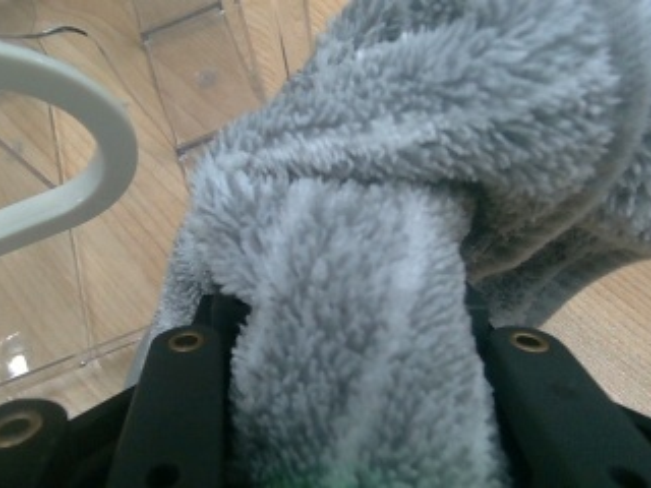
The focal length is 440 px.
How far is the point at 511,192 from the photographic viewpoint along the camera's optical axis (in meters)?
0.08

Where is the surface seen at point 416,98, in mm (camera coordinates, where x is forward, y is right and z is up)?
(75, 15, 24)

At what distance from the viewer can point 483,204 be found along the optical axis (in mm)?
80

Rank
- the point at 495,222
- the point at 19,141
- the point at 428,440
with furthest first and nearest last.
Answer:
the point at 19,141
the point at 495,222
the point at 428,440

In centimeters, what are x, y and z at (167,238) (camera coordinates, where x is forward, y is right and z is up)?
(18.2, -6.7, 0.2)

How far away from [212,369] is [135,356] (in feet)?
0.36

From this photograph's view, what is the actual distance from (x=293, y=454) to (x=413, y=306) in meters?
0.03

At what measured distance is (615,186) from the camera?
3.00 inches

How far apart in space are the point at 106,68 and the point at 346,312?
220 millimetres

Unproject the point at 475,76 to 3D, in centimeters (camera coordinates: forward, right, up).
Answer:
(7.3, 2.4, 2.7)

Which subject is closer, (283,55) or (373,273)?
(373,273)

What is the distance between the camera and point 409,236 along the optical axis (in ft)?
0.24

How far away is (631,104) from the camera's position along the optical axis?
71mm

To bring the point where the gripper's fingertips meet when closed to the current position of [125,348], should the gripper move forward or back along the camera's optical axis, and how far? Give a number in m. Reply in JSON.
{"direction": "forward", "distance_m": 0.053}

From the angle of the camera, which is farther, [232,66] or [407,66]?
[232,66]

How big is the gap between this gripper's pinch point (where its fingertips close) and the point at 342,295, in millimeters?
43

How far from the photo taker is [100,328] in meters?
0.17

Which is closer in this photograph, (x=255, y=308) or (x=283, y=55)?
(x=255, y=308)

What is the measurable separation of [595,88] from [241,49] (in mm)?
187

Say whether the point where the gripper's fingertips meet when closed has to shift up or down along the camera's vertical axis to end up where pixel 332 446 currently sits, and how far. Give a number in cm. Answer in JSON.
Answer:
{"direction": "down", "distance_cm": 2.2}

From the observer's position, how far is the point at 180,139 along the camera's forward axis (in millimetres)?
202

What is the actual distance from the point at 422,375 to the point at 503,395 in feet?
0.04

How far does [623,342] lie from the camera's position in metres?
0.16

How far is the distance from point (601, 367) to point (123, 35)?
266 millimetres

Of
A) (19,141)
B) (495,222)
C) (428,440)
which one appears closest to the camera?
(428,440)

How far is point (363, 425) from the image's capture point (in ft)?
0.20

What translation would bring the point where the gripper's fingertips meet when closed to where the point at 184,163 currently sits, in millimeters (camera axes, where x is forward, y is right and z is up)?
(83, -64, 43)
